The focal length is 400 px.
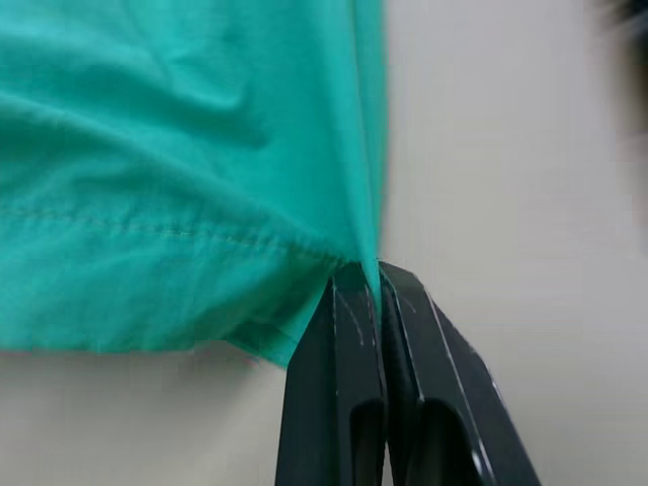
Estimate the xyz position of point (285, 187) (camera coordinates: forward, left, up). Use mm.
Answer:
(95, 9, 13)

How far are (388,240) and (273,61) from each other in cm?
5.8

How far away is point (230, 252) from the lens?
0.281 ft

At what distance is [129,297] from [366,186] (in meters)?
0.06

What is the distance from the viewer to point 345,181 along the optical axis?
0.09 metres

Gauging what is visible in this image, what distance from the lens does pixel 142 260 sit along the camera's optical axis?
0.270 ft

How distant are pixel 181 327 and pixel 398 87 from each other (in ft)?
0.29

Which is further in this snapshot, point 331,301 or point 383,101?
point 383,101

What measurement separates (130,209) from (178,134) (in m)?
0.03

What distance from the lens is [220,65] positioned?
0.362ft

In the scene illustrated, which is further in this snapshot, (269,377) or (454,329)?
(269,377)

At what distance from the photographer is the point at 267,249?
0.09 meters

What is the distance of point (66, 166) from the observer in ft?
0.29

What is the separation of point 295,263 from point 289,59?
58 mm

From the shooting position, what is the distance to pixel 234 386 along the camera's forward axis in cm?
9.2

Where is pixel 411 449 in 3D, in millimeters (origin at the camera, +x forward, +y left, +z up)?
(61, -14, -32)

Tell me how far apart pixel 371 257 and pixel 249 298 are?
28 mm

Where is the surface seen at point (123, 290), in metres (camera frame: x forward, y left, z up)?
(0.081, 0.041, -0.010)

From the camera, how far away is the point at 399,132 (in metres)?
0.11

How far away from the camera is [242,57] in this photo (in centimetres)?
11.0
